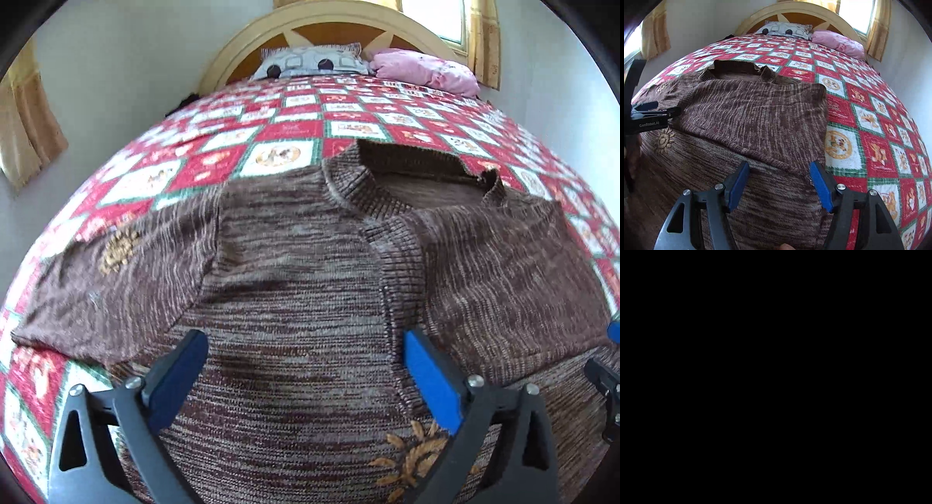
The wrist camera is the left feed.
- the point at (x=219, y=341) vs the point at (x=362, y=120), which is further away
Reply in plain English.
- The point at (x=362, y=120) is more distant.
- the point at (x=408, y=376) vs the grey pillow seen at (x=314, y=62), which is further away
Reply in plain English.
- The grey pillow seen at (x=314, y=62) is more distant.
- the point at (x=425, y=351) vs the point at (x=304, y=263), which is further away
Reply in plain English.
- The point at (x=304, y=263) is more distant.
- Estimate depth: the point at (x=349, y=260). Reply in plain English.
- Close to 13 centimeters.
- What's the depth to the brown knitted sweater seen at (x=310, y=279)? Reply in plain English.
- Depth: 13 centimeters.
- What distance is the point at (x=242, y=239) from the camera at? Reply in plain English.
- Looks like 14 centimeters.
